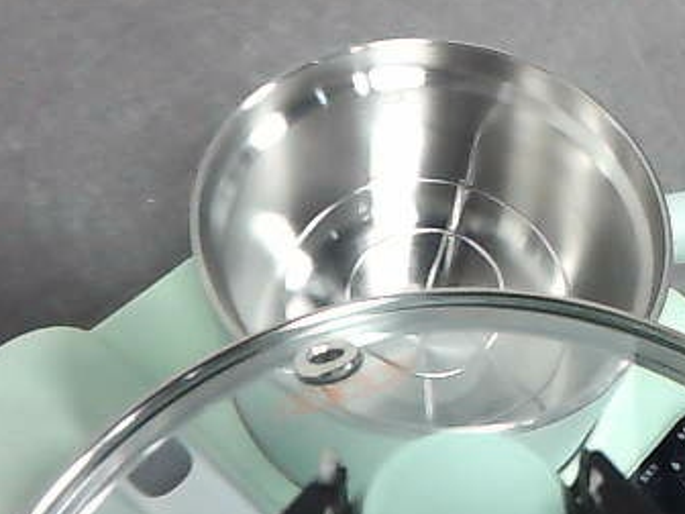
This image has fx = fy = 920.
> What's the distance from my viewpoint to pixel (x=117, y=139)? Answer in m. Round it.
In camera coordinates, pixel (x=117, y=139) has a depth of 0.50 metres.
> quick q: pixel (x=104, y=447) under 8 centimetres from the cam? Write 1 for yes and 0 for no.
0
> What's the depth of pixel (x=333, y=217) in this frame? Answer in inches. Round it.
From the lens, pixel (x=333, y=217) is about 14 inches away.
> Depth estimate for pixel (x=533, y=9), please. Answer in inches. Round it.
Along the camera's viewing axis, pixel (x=533, y=9) is 22 inches out.
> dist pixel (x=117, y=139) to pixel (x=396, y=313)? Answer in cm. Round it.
In the real scene, pixel (x=117, y=139) and pixel (x=396, y=313) are separated by 34 centimetres, point to point.
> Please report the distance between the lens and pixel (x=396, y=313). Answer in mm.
In camera coordinates, pixel (x=396, y=313) has a depth of 184 millimetres.
